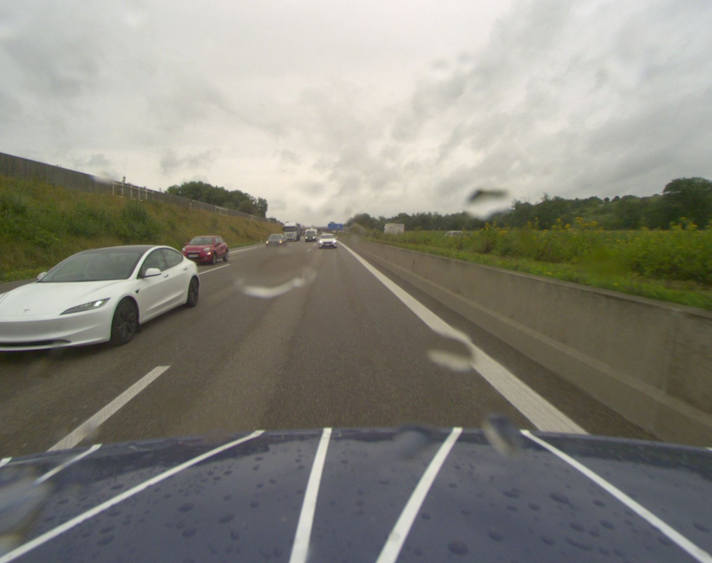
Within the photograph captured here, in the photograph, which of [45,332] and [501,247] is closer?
[45,332]

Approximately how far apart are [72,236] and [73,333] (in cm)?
2596

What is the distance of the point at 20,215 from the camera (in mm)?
22321

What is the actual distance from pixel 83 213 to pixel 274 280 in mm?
25416

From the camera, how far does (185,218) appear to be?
53363 millimetres

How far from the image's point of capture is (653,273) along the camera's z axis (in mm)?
5463

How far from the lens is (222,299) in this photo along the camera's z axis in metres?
10.1

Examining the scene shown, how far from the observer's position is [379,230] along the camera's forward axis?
37.0 metres

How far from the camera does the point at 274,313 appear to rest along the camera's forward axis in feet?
26.9

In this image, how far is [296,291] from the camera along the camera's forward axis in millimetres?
11063

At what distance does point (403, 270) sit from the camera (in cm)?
1290

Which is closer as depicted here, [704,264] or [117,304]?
[704,264]

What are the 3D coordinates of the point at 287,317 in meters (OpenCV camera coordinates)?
(-1.42, 0.70, 7.71)

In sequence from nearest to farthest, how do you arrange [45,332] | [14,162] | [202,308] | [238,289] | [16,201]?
[45,332], [202,308], [238,289], [16,201], [14,162]

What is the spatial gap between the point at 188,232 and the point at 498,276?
47851mm

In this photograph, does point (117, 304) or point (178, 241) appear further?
point (178, 241)

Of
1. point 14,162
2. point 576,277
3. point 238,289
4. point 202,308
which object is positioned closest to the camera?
point 576,277

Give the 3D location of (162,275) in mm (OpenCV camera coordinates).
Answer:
(-3696, -114, 7061)

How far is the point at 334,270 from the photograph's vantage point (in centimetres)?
1676

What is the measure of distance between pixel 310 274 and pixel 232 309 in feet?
22.2

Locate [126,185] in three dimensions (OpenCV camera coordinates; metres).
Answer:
(-28.55, -11.71, 44.35)

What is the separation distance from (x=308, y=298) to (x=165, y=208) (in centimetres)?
4861

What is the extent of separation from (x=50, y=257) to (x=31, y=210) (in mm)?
4198
